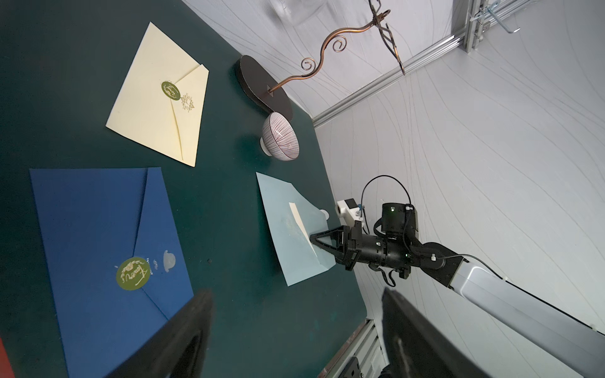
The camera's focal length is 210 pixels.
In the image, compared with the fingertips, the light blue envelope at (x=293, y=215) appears higher.
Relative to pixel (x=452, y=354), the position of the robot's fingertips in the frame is higher.
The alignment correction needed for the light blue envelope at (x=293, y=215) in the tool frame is 1.4 centimetres to the left and 20.4 centimetres down.
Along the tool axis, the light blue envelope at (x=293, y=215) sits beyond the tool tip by 35.2 centimetres.
